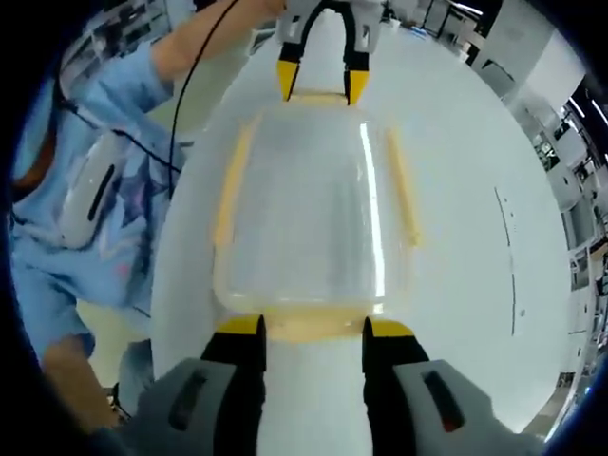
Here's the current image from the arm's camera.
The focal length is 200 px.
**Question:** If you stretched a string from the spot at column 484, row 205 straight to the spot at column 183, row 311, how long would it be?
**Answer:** 47 cm.

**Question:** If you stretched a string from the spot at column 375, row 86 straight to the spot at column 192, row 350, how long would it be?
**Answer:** 54 cm.

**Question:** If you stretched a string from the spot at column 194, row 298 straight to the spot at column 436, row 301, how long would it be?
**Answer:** 28 cm.

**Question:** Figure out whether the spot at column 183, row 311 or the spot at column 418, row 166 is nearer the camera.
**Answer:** The spot at column 183, row 311.

